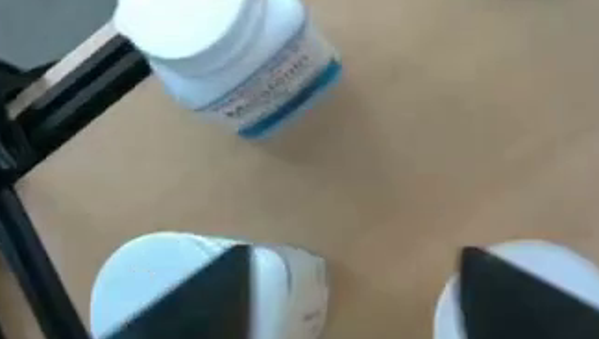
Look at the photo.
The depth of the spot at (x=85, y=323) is 24.6 cm.
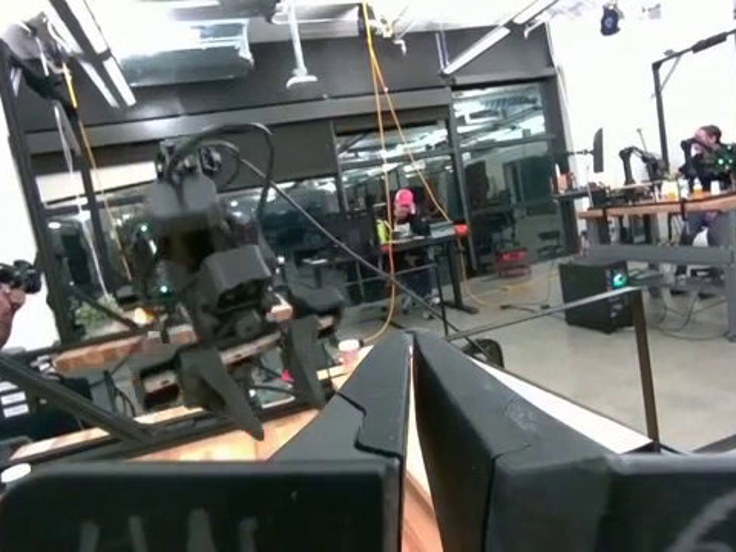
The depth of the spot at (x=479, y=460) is 6.5 cm.
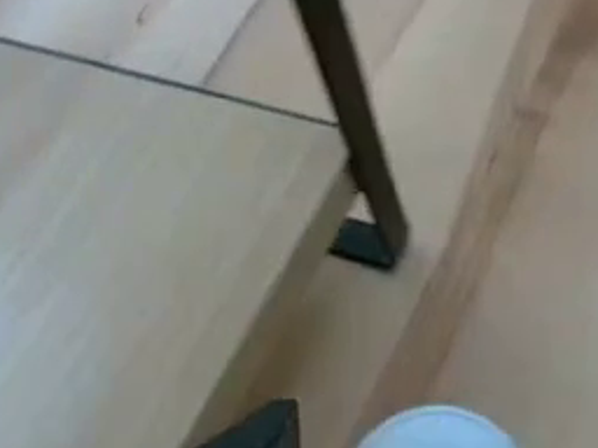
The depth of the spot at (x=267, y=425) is 9.4 cm.
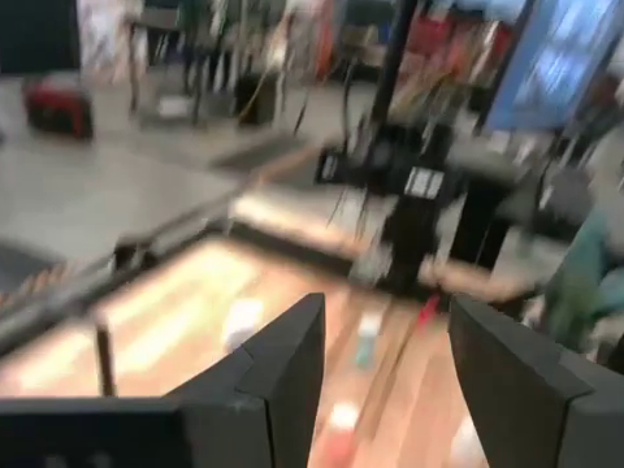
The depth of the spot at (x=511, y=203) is 94.2 cm.
